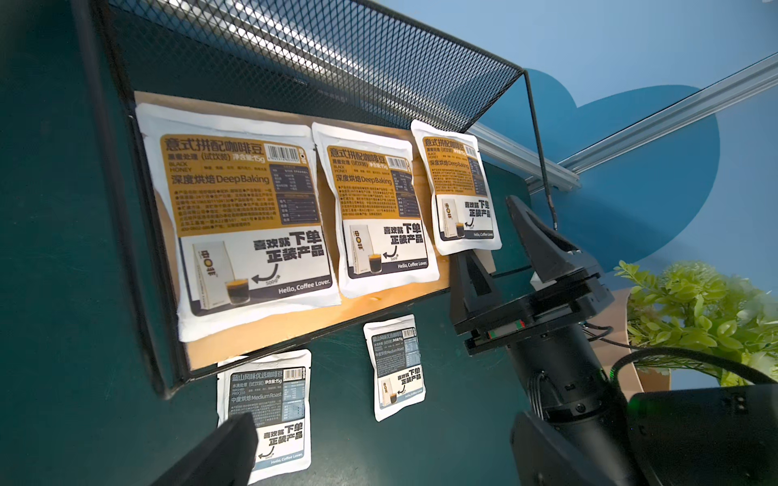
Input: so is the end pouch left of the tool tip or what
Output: No.
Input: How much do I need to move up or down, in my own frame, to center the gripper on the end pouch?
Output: Up 2.1 cm.
